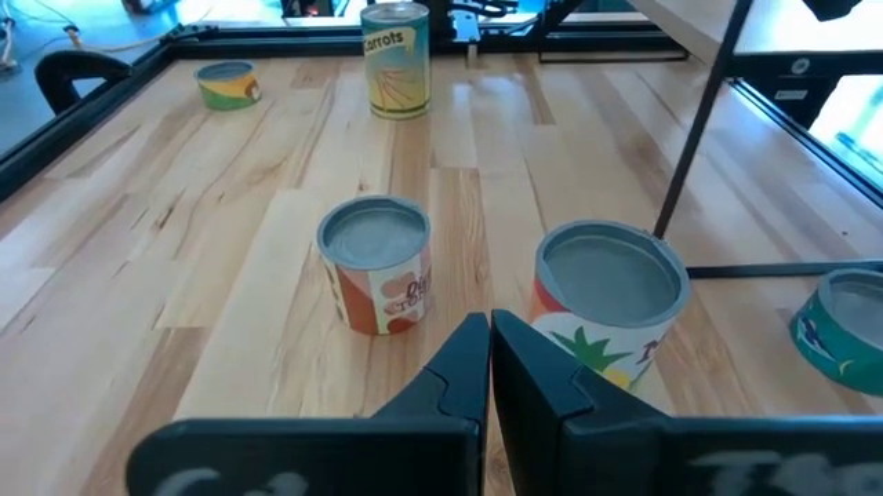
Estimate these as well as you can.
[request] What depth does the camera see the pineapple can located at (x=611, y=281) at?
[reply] It's about 19.3 cm away.
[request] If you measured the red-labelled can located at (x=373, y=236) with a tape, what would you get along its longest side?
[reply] Best guess, 8.3 cm.
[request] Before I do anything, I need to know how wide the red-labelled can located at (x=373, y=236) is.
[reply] 5.7 cm, roughly.
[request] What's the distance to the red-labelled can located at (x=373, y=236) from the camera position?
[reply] It's roughly 25.9 cm from the lens.
